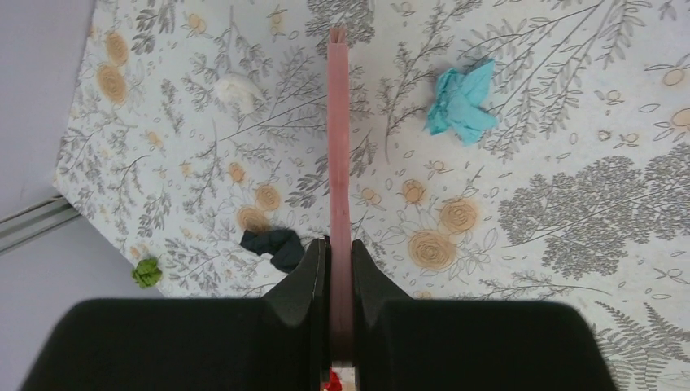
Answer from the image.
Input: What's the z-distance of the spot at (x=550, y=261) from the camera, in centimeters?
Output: Depth: 26 cm.
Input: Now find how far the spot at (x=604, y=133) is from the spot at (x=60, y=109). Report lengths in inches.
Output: Around 21 in, point to point.
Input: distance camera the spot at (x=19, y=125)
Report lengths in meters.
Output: It's about 0.37 m away.
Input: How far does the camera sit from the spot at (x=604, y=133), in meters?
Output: That's 0.21 m.
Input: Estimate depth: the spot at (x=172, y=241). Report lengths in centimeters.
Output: About 44 cm.
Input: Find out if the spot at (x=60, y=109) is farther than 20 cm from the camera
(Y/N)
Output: Y
